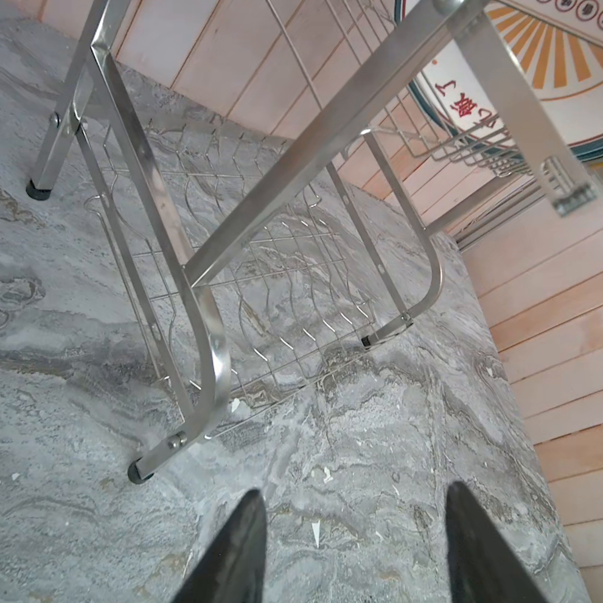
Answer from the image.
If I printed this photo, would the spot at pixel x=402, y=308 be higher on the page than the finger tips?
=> yes
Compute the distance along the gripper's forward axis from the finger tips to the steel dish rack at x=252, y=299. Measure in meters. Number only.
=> 0.316
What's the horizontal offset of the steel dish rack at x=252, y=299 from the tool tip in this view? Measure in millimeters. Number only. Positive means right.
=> -113
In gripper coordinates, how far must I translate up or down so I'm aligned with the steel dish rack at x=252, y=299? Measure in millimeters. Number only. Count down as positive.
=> 136
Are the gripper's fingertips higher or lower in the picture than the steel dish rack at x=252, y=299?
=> lower
